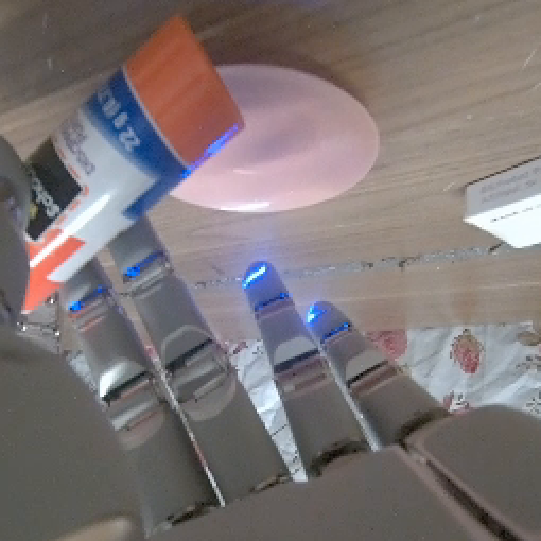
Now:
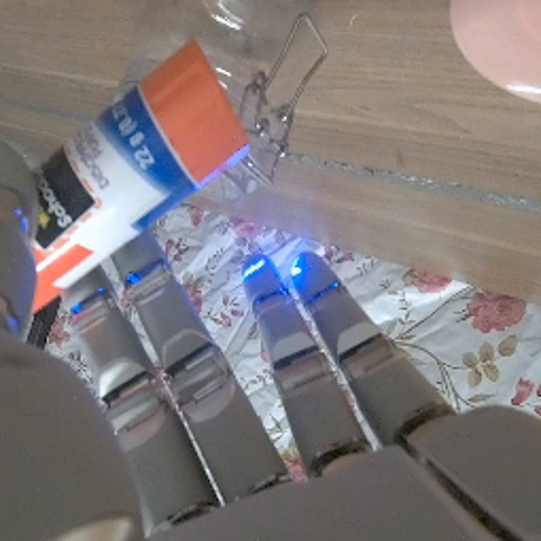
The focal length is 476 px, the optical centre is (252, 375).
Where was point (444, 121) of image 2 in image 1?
[224, 236]
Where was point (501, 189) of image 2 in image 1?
[309, 265]
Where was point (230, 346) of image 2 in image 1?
hidden
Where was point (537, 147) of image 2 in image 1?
[306, 231]
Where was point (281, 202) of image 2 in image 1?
hidden
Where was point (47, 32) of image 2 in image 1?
out of view
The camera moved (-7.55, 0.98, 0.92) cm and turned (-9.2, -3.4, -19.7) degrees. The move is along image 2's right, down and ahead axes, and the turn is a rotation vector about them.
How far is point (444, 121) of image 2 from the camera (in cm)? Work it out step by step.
Same point in image 1: (224, 236)
Lens distortion: small, but non-square pixels can throw off triangulation
Depth by eye ≈ 27.5 cm
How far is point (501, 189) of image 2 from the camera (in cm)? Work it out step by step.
Same point in image 1: (309, 265)
Lens distortion: small, but non-square pixels can throw off triangulation
Depth by eye ≈ 32.5 cm
